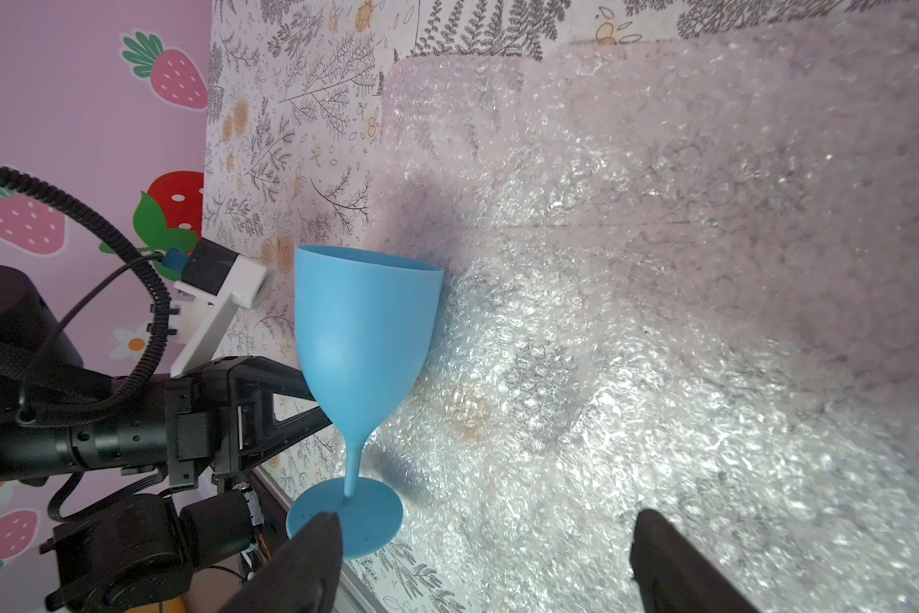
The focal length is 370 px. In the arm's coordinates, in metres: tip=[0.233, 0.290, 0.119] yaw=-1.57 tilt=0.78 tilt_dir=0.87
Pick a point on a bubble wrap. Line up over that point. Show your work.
Bubble wrap: at (716, 224)
Going straight down, the gripper lands at: (620, 438)
Gap right in the image ≈ 0.041 m
Gap up in the image ≈ 0.091 m
Image right, in the arm's axes = (cos(yaw), sin(yaw)) = (cos(-1.57), sin(-1.57)) = (0.001, -1.000)
Image up, in the arm's axes = (-sin(yaw), cos(yaw)) = (1.000, 0.001)
Move = gap right × image right + gap up × image up = 0.041 × (0.001, -1.000) + 0.091 × (1.000, 0.001) = (0.091, -0.041) m
Target = tip + move = (0.233, 0.290) + (0.091, -0.041) = (0.324, 0.249) m
Length of the move = √(0.091² + (-0.041)²) = 0.100 m
Lined up already (within 0.02 m)? 0.100 ≥ 0.02, so no
